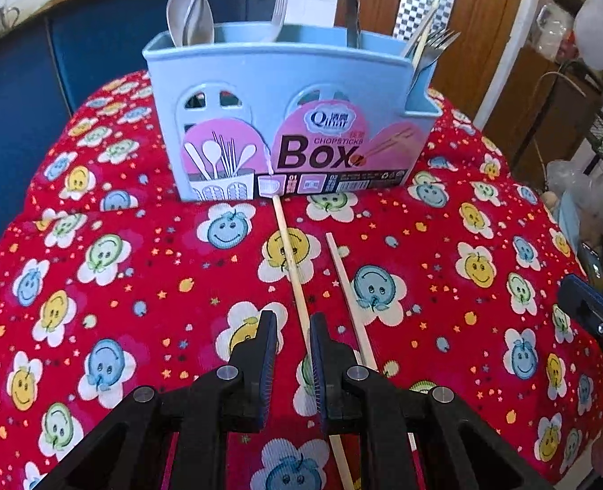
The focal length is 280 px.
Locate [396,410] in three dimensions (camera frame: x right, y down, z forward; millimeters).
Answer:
(25, 44, 61)

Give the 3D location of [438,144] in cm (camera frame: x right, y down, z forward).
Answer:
(15.2, -11.1, 26.4)

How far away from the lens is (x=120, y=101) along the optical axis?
10.71 inches

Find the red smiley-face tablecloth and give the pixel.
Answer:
[123,282]

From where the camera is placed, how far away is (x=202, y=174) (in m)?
0.16

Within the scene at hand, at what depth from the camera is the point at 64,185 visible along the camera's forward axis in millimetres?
181

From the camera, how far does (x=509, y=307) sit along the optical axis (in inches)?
5.97

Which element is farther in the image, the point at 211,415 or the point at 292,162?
the point at 292,162

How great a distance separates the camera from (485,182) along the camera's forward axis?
0.771 feet

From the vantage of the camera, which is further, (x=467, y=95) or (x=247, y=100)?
(x=467, y=95)

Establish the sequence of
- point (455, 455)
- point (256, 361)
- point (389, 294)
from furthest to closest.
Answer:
1. point (389, 294)
2. point (256, 361)
3. point (455, 455)

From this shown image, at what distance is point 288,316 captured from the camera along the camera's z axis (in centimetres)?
14.1

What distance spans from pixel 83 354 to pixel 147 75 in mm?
406

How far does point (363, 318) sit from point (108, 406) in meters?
0.15

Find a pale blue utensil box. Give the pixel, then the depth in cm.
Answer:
(293,90), 12.7 cm

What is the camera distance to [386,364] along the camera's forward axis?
129 mm

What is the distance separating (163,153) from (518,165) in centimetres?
66.0

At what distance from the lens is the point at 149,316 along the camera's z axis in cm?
13.1

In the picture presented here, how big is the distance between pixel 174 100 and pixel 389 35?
1.46 m
